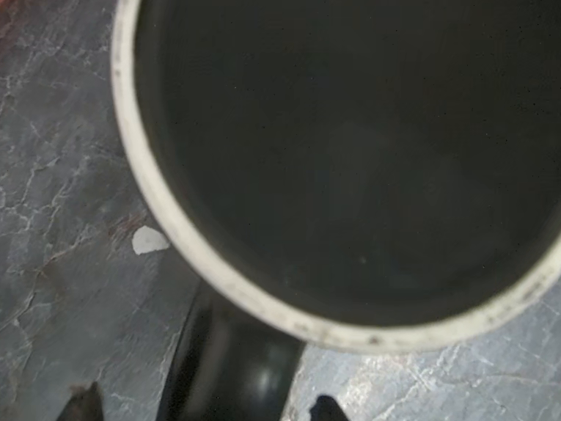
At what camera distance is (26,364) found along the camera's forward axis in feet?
0.509

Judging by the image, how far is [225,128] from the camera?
2.93 inches

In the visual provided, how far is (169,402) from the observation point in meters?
0.092

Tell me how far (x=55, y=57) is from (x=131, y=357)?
9.7cm

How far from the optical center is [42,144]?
15.4cm

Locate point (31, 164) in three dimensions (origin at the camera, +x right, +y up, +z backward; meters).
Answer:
(-0.083, 0.014, -0.154)

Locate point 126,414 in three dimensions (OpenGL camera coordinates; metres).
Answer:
(-0.050, -0.060, -0.162)

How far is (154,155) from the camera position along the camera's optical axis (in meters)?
0.070

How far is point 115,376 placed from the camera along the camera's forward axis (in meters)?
0.161

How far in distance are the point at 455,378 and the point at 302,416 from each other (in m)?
0.053

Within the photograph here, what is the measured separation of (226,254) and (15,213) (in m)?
0.115

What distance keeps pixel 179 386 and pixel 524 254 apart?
59 mm

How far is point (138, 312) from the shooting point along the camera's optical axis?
0.162m

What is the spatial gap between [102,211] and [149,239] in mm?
18

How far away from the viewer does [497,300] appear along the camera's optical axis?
0.077 m

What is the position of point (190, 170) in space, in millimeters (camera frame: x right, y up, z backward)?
(-14, 6, -72)

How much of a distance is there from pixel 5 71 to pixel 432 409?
0.582ft

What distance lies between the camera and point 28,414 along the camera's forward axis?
0.156 meters
